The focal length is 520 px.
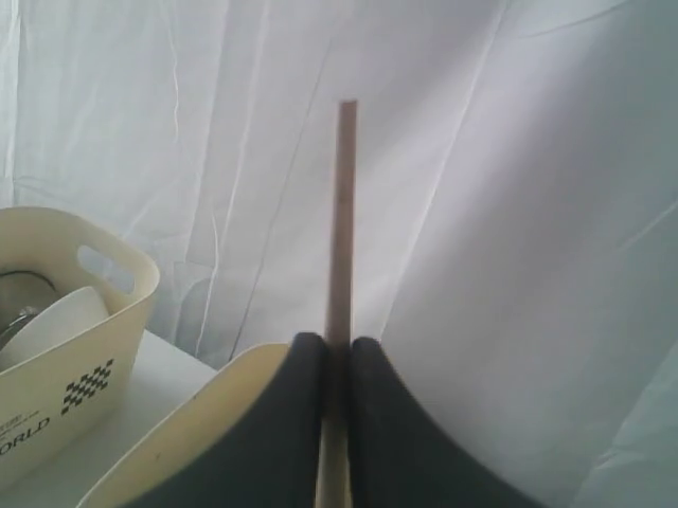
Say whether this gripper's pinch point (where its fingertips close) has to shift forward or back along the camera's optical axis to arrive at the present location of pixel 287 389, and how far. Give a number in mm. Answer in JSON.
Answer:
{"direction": "back", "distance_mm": 31}

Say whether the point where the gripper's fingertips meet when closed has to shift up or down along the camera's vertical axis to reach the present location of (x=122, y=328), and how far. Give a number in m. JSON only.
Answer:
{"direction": "down", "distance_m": 0.050}

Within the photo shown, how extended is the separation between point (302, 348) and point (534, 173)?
1.317 ft

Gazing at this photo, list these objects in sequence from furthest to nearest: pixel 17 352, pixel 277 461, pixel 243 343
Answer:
pixel 243 343, pixel 17 352, pixel 277 461

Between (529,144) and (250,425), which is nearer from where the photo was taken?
(250,425)

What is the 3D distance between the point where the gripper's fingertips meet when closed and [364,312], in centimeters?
45.3

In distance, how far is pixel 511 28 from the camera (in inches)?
17.12

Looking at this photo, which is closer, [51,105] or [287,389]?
[287,389]

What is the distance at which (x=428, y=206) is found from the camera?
0.508 m

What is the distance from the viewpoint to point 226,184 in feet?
1.988

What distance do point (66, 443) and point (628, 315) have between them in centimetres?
50.8

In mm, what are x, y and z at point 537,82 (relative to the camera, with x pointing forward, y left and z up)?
(437, -166, 124)

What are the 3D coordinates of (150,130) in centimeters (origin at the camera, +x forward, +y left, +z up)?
(62.4, 22.2, 12.0)

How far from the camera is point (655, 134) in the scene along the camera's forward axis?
414 mm

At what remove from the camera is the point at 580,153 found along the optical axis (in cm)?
43.9

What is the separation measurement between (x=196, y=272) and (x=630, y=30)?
52.8 centimetres

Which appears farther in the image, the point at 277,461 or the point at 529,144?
the point at 529,144

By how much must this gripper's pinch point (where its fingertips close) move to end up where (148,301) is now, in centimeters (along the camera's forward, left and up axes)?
(34.0, 16.5, -2.9)

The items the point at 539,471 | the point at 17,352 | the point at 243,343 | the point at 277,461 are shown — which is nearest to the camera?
the point at 277,461

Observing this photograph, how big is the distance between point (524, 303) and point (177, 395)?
36.5cm

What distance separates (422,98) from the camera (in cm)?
48.3

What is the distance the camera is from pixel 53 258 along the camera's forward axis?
54.5 centimetres

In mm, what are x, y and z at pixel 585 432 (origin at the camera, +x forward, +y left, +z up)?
(513, -241, -196)

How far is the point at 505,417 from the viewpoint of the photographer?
542mm

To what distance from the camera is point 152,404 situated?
0.532m

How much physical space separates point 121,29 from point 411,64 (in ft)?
1.123

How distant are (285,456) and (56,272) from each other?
553 mm
